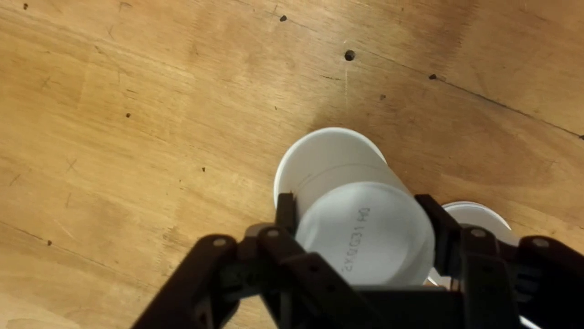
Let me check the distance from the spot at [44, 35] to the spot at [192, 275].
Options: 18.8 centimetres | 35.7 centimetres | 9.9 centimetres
35.7 centimetres
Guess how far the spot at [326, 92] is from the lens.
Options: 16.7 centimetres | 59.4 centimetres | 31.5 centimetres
31.5 centimetres
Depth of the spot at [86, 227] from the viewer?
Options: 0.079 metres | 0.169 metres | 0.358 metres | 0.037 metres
0.358 metres
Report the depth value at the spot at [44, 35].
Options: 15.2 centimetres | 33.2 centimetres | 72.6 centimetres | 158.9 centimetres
33.2 centimetres
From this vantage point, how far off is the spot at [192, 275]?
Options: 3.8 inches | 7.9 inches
3.8 inches
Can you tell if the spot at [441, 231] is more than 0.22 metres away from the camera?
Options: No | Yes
No
